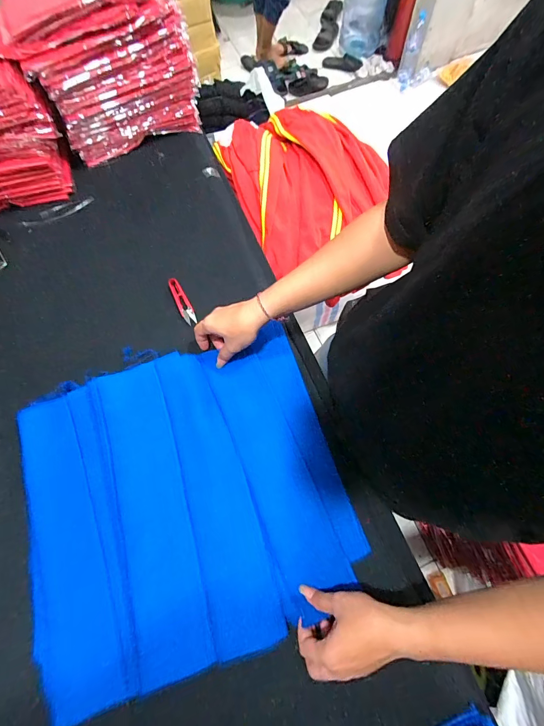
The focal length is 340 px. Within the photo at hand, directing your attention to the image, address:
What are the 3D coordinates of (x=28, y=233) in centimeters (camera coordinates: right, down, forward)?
(-51.4, -27.7, 68.9)

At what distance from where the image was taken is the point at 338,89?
6.520ft

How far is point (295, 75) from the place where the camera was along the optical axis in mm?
2017

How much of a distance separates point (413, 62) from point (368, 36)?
41.1cm

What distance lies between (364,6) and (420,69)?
0.494 metres

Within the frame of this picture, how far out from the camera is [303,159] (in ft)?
3.213

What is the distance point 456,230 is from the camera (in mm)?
437

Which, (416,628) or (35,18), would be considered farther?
(35,18)

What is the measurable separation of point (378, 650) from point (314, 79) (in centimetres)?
266.6

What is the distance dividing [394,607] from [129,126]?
3.171 ft

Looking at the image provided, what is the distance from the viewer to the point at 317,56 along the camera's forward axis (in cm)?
206.7

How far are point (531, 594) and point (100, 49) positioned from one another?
101.6 centimetres

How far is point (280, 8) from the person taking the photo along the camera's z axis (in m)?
1.888

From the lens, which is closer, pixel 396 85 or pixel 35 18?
pixel 35 18

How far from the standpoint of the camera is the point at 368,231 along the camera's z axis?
438 millimetres

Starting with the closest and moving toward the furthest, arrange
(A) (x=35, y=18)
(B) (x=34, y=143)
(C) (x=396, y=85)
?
1. (A) (x=35, y=18)
2. (B) (x=34, y=143)
3. (C) (x=396, y=85)

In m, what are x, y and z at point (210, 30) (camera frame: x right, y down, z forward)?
(-0.234, -1.273, 1.218)

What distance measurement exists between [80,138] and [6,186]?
0.181 metres

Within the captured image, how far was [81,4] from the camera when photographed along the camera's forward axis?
1.750ft

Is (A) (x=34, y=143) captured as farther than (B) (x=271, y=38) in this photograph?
No

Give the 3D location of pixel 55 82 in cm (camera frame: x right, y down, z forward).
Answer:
(-40.1, -52.2, 59.1)

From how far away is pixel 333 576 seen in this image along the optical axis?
48.5 centimetres

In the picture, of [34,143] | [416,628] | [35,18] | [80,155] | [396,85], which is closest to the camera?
[416,628]
